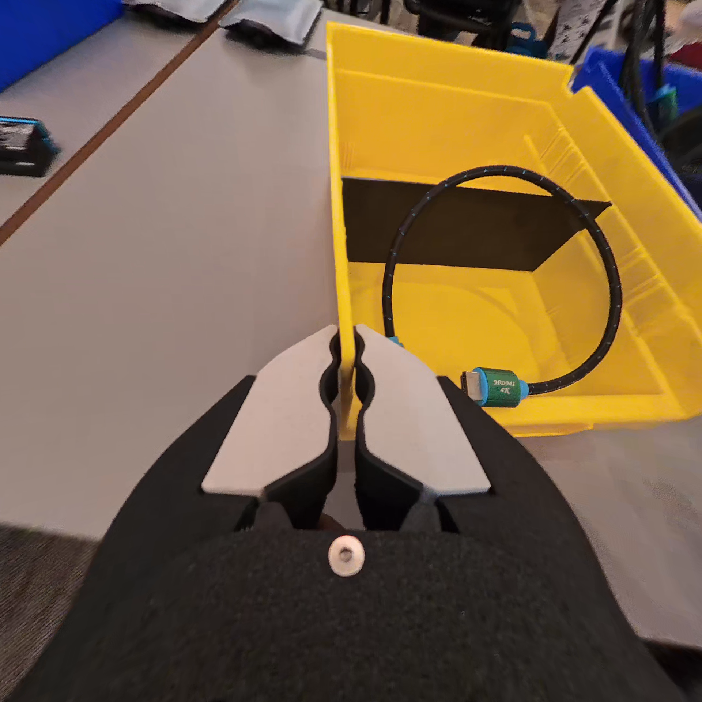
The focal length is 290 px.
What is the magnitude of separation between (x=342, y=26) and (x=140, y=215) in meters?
0.214

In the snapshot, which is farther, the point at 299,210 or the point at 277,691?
the point at 299,210

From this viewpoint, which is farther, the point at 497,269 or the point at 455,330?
the point at 497,269

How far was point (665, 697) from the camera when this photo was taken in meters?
0.039

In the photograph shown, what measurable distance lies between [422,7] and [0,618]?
2371 mm

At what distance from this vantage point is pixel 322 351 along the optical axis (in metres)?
0.107

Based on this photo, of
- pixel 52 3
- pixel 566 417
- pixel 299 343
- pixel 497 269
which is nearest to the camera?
pixel 299 343

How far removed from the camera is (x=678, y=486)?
205 millimetres

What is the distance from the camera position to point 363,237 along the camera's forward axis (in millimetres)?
225

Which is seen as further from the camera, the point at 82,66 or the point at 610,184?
the point at 82,66

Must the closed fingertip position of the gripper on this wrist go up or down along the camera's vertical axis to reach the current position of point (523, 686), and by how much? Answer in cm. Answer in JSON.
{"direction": "down", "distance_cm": 5.2}

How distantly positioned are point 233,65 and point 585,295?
1.578 feet

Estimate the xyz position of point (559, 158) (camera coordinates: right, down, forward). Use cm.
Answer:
(17.5, -16.1, 24.7)

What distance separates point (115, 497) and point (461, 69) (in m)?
0.392

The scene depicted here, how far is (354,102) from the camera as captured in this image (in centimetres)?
25.7

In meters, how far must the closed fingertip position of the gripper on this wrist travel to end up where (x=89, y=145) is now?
0.349

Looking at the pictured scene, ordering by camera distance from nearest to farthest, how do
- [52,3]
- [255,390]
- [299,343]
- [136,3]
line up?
[255,390] → [299,343] → [52,3] → [136,3]

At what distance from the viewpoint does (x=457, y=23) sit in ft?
4.296

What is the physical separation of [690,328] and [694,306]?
13 millimetres

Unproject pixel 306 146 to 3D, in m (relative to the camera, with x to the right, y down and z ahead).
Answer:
(-0.048, -0.223, 0.321)

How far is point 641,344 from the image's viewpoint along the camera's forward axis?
0.187 metres

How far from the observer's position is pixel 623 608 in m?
0.168

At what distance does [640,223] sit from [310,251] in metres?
0.231

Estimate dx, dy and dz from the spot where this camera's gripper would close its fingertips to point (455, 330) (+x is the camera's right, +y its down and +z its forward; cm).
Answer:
(8.4, -0.7, 9.0)

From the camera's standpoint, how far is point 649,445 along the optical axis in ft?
0.711

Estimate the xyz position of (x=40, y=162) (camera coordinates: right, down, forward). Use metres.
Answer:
(-0.273, -0.166, 0.259)

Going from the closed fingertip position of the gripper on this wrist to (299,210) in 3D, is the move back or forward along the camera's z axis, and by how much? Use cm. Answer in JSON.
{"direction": "forward", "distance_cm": 13.3}
